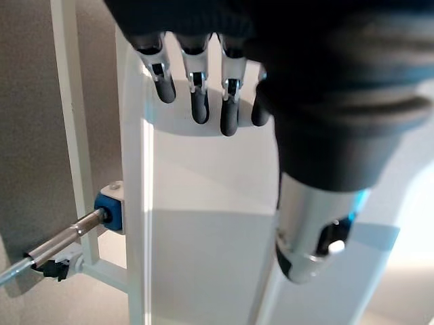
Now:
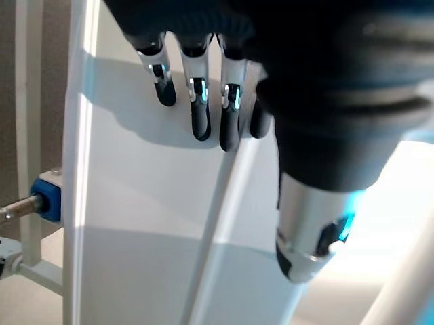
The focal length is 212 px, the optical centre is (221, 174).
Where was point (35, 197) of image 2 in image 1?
[99, 210]
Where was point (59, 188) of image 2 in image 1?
[118, 201]
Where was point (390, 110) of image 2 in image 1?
on the gripper
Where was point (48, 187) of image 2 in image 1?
[108, 201]
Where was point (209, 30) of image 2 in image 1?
on the gripper
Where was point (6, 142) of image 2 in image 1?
[57, 156]
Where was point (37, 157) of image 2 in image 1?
[88, 169]
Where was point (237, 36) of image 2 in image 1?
on the gripper
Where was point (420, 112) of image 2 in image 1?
on the gripper
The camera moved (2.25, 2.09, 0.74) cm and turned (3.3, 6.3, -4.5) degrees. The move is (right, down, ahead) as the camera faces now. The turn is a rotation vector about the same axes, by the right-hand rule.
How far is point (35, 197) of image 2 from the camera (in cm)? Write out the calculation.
In image 1: (99, 210)
Lens distortion: small
Corrected for the turn = (99, 210) rotated by (-3.3, -6.3, 4.5) degrees = (61, 214)
Parallax in x = 61 - 35 = 26 px
Pixels from centre = 61 - 221 = -160 px
Depth = (focal length * move right - pixels from centre * move ahead) / parallax = (212 * 2.25 - (-160) * 0.74) / 26 = (477 - (-118.4)) / 26 = 595.4 / 26 = 22.9 cm
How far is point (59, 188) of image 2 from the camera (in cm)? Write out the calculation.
In image 1: (118, 201)
Lens distortion: small
Corrected for the turn = (118, 201) rotated by (-3.3, -6.3, 4.5) degrees = (84, 206)
Parallax in x = 84 - 59 = 25 px
Pixels from centre = 84 - 221 = -137 px
Depth = (focal length * move right - pixels from centre * move ahead) / parallax = (212 * 2.25 - (-137) * 0.74) / 25 = (477 - (-101.38)) / 25 = 578.38 / 25 = 23.1 cm
